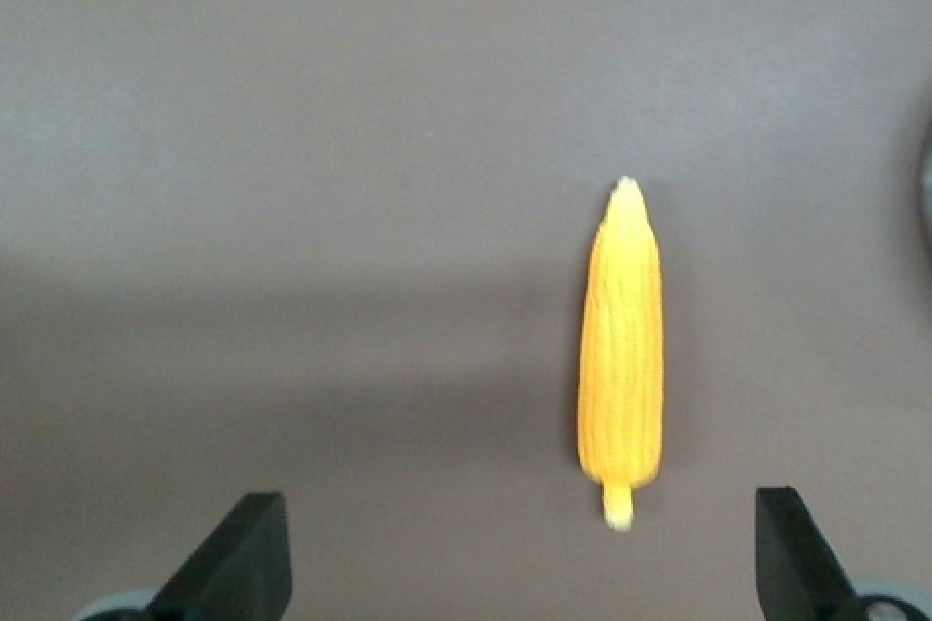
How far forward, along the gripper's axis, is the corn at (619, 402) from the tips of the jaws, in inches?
11.2
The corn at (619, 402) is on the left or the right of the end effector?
right
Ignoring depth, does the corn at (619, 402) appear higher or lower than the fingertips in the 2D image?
higher
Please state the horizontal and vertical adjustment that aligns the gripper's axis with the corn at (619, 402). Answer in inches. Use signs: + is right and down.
(1.5, 3.3)
